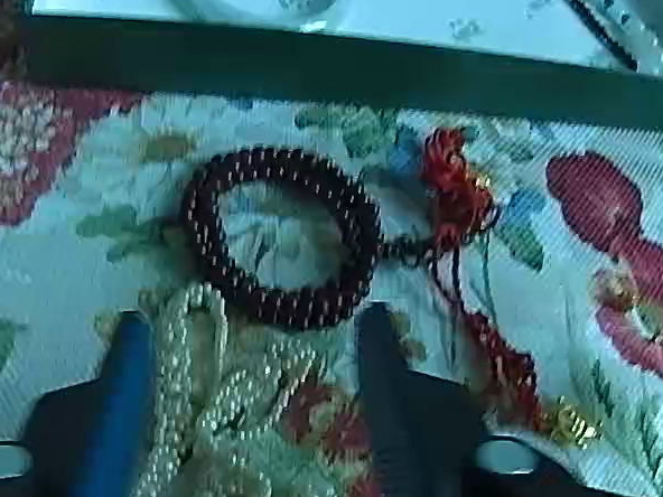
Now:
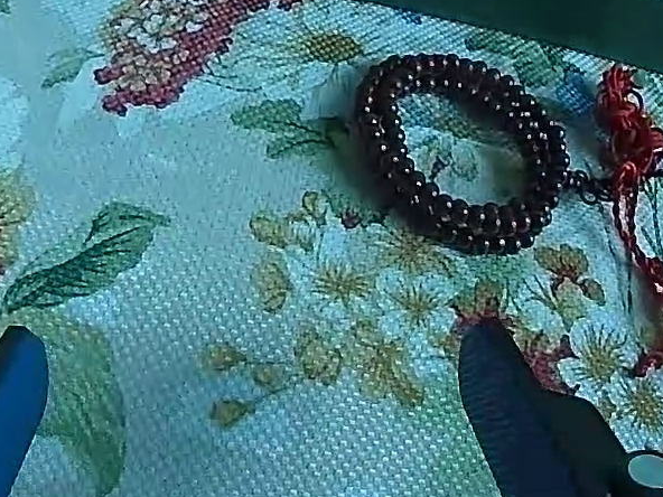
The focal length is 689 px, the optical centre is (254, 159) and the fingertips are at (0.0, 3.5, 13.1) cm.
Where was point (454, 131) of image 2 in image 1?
[279, 214]
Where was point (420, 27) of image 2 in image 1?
[251, 113]
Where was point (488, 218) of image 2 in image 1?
[302, 302]
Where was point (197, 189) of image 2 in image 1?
[48, 297]
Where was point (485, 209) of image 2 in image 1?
[300, 293]
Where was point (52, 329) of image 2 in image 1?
out of view
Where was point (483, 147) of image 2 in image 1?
[307, 225]
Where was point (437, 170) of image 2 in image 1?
[260, 256]
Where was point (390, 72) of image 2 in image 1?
[212, 172]
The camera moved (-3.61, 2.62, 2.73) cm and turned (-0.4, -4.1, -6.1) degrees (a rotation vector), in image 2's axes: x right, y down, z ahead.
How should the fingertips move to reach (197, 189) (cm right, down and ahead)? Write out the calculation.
In image 1: (48, 297)
Lens distortion: too large to triangulate
Estimated depth ~ 16.9 cm
Right of the camera = (x - centre x) * depth / focal length = (197 - 254) * 16.9 / 689 = -1.4 cm
Down from the camera = (y - centre y) * depth / focal length = (189 - 159) * 16.9 / 689 = 0.7 cm
From the fingertips = (right, down, depth) - fingertips = (-1.4, 0.7, 16.9) - (0.0, 3.5, 13.1) = (-1.4, -2.8, 3.8) cm
Between the fingers? no
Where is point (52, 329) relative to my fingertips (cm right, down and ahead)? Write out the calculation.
In image 1: out of view, so can't triangulate
Estimated depth ~ 14.2 cm
Right of the camera ~ -4.4 cm
Down from the camera ~ 3.7 cm
From the fingertips = (right, down, depth) - fingertips = (-4.4, 3.7, 14.2) - (0.0, 3.5, 13.1) = (-4.4, 0.2, 1.1) cm
Between the fingers? maybe
